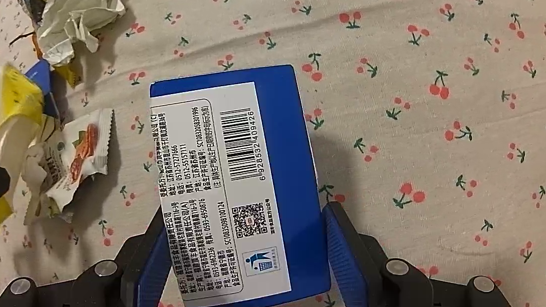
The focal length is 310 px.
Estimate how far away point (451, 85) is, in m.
0.153
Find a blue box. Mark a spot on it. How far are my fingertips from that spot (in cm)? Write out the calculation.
Where the fingertips would meet: pixel (254, 215), depth ~ 12.9 cm
Blue box: pixel (234, 161), depth ~ 10.6 cm
Ahead = object depth - fingertip depth = 10.6 - 12.9 = -2.3 cm
Right of the fingertips ~ -0.7 cm
Down from the fingertips ~ -2.6 cm
Distance = sqrt(ahead**2 + right**2 + down**2) = sqrt((-2.3)**2 + (-0.7)**2 + (-2.6)**2) = 3.5 cm
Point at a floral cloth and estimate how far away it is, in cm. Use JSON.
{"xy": [465, 95], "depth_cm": 14.9}
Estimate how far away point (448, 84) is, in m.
0.153
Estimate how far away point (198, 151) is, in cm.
10.5
